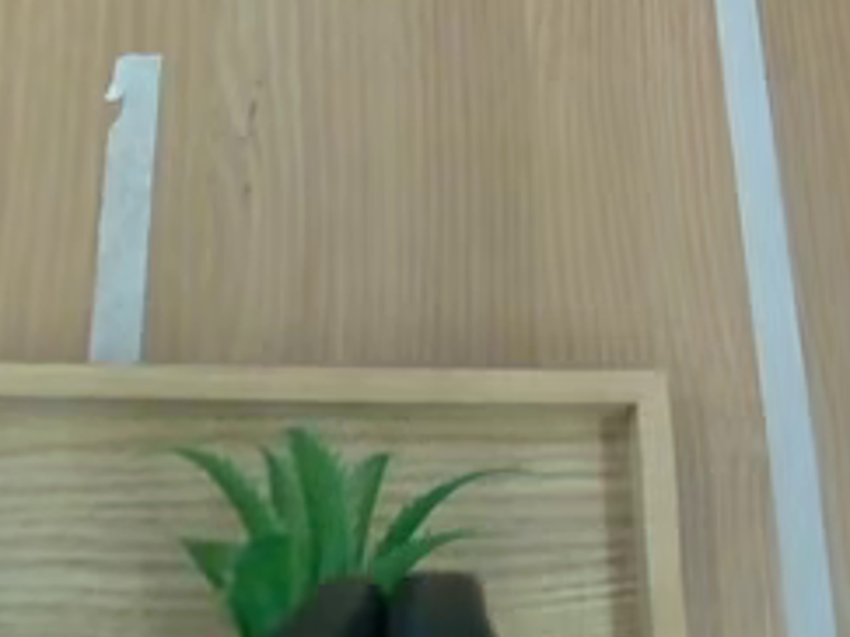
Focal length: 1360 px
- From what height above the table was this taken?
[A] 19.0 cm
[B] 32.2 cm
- [B] 32.2 cm
